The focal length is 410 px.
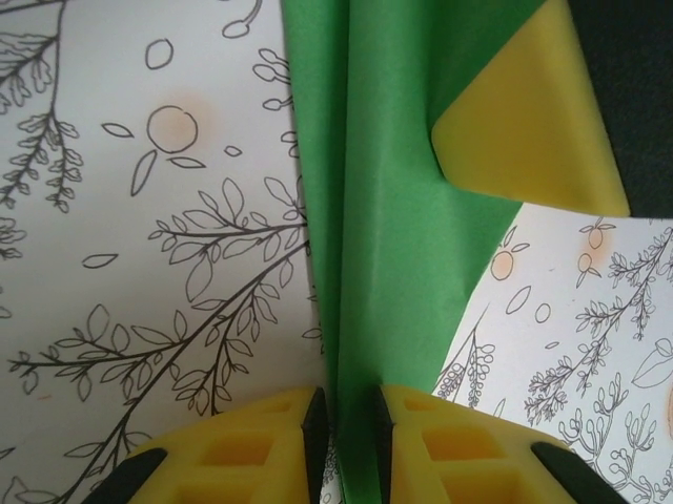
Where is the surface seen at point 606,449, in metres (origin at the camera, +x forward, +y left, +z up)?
(0.140, -0.092, -0.068)

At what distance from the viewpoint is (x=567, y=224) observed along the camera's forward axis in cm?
12.4

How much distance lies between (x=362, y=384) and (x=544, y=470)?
46 mm

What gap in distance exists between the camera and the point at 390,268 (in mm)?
94

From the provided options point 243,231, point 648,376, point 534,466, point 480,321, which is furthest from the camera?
point 648,376

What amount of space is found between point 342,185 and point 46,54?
0.191ft

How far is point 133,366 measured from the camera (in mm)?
78

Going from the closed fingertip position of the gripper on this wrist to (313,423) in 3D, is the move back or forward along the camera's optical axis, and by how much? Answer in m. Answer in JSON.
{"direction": "back", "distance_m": 0.019}

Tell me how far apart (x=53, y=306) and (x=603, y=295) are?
15.1cm

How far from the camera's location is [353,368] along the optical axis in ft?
0.310

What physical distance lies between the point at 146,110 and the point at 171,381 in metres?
0.053

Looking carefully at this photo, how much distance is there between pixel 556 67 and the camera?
0.060m

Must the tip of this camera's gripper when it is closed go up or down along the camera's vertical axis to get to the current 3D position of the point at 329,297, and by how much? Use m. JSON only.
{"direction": "up", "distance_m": 0.024}

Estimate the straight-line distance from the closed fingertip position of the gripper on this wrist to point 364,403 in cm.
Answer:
0.5

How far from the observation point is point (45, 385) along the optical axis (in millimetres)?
73

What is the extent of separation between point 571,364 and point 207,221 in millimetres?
119

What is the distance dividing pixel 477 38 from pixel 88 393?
0.360 feet

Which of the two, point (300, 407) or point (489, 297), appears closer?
point (300, 407)

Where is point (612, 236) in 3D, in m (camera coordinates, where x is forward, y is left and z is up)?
(0.134, -0.090, 0.005)

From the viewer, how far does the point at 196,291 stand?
82 millimetres

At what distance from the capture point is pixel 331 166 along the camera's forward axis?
9.0cm

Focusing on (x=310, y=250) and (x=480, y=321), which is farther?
(x=480, y=321)

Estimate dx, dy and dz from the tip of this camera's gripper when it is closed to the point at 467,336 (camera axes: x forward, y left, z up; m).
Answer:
(0.017, -0.033, 0.012)

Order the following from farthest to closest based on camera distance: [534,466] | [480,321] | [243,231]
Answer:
[480,321]
[243,231]
[534,466]

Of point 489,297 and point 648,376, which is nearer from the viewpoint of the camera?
point 489,297

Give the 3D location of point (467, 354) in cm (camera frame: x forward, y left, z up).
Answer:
(11.2, -3.5, -2.8)

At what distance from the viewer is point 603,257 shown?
13.2 cm
